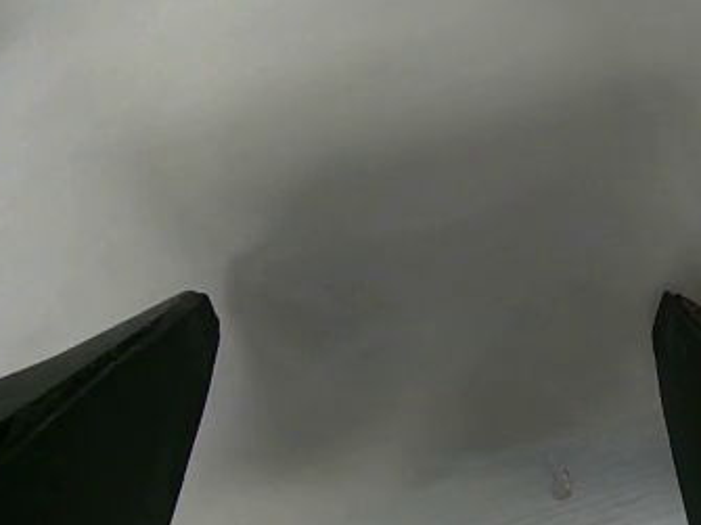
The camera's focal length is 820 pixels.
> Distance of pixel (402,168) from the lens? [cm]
14.7
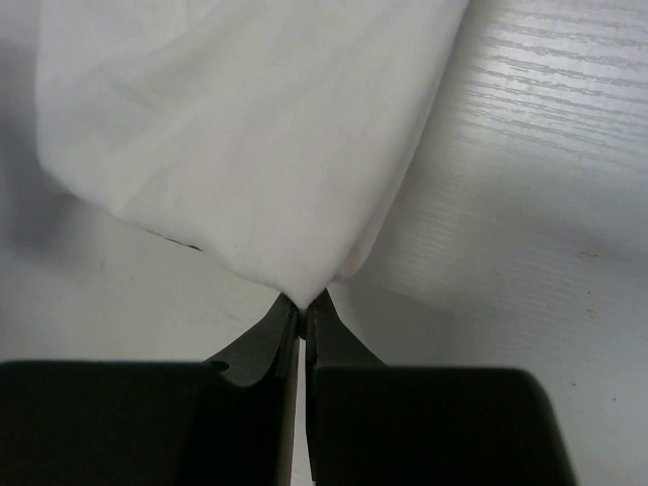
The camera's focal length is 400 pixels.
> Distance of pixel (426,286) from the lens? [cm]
17.0
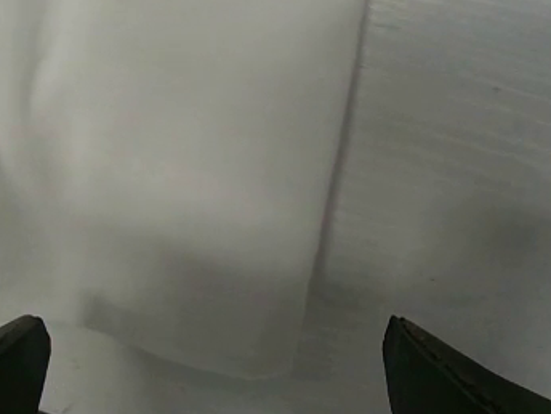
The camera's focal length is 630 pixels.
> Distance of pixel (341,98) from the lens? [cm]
13.7
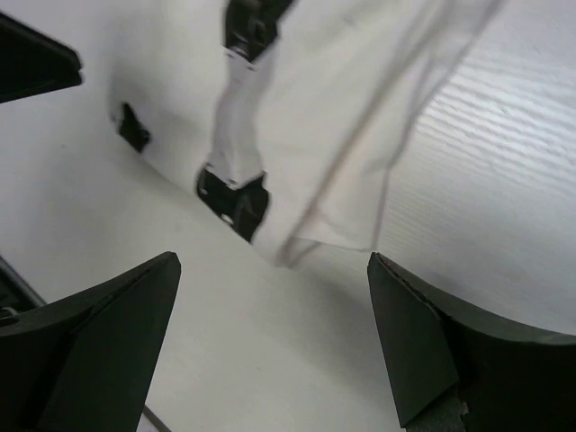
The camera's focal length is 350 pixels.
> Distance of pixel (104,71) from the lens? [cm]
35.7
